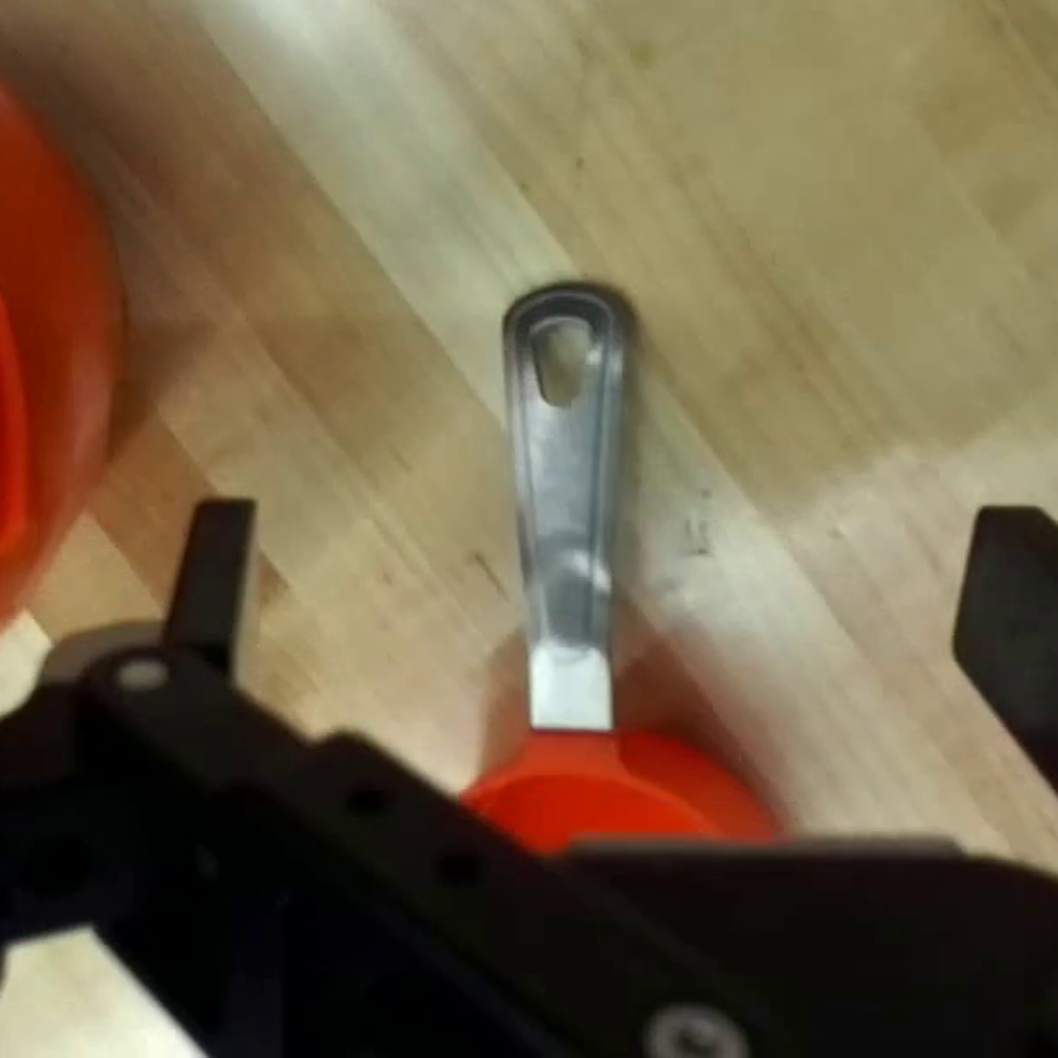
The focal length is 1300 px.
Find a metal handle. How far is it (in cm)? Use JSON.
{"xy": [565, 326], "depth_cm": 21.3}
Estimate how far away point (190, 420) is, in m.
0.242
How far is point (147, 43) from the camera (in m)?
0.225
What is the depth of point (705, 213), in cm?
20.4
